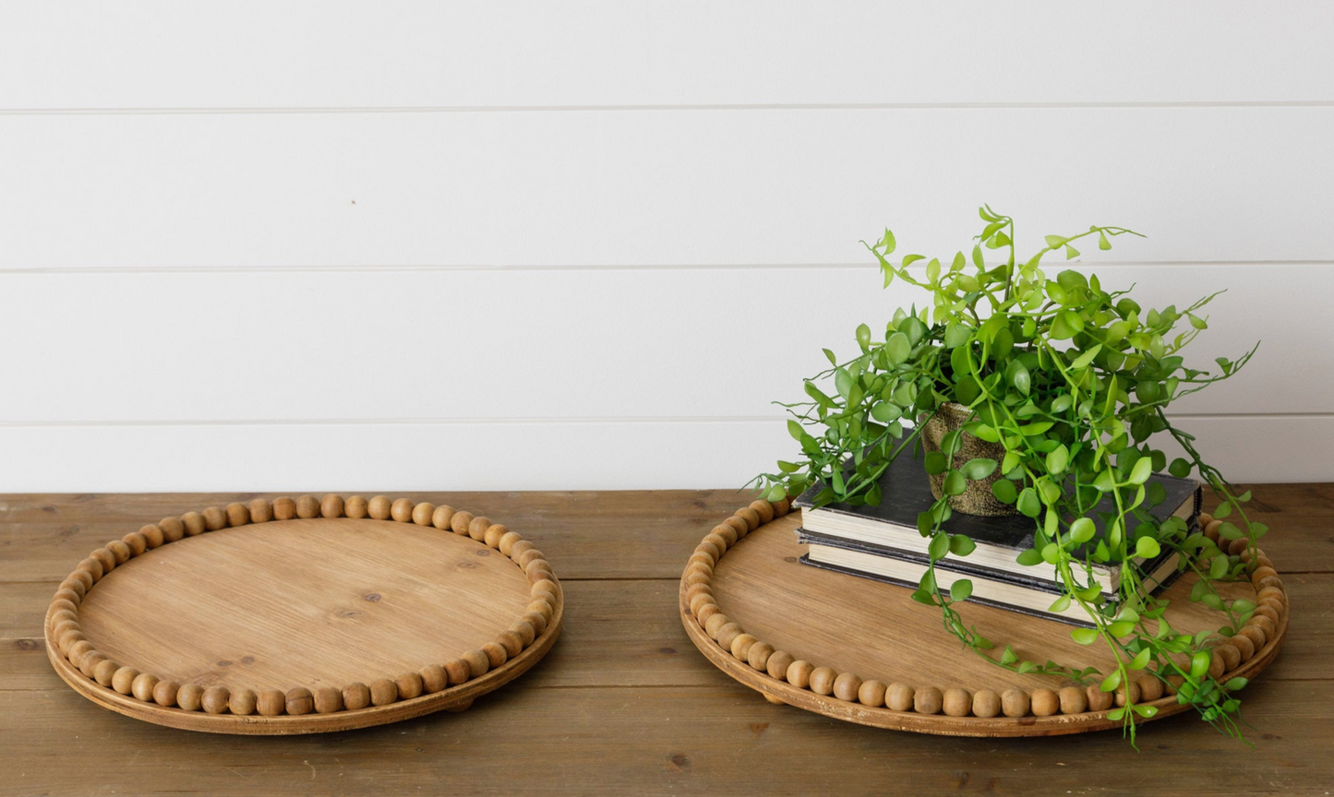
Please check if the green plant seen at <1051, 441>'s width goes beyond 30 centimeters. no
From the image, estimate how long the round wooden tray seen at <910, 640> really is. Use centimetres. approx. 35.4 centimeters
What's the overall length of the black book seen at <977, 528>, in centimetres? approx. 24.8 centimeters
